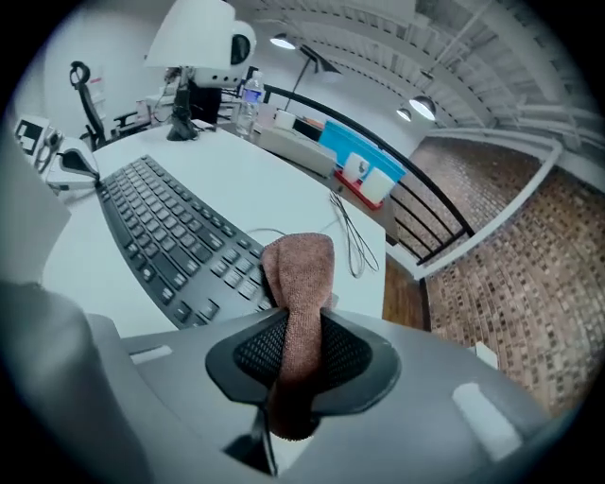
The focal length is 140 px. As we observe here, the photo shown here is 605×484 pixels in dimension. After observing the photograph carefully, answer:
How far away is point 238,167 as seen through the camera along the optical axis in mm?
283

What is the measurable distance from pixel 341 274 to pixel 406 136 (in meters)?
5.855

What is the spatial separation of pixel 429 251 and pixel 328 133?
6.814 feet

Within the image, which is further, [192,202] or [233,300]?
[192,202]

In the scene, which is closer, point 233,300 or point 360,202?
point 233,300

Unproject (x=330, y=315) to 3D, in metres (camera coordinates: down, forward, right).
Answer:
(0.054, 0.093, 0.019)

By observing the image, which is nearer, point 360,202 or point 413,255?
point 360,202

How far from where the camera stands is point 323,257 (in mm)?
127

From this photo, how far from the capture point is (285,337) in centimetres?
9.2

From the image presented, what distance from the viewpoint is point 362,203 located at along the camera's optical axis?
43.0 centimetres

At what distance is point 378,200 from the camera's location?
0.451 meters

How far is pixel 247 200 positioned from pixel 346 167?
397 millimetres

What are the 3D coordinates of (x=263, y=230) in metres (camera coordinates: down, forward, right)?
(-0.013, 0.211, -0.062)

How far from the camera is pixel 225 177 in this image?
24.8 cm

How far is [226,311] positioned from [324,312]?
0.092 m

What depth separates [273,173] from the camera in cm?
32.0

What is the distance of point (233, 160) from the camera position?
0.963 feet

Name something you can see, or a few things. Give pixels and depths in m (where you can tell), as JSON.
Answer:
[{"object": "cloth", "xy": [298, 274], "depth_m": 0.116}, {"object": "keyboard", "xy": [161, 237]}]
